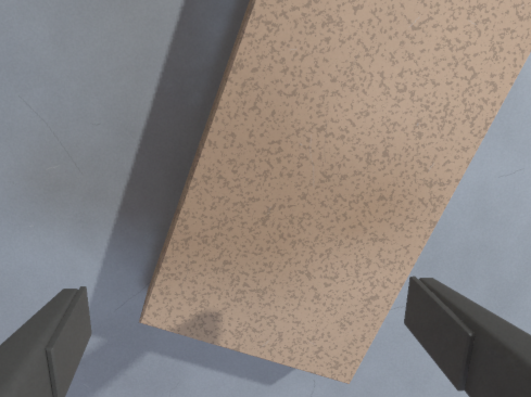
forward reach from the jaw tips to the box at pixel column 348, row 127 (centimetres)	3.7
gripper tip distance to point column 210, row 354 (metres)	0.089
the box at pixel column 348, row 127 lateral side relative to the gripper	right
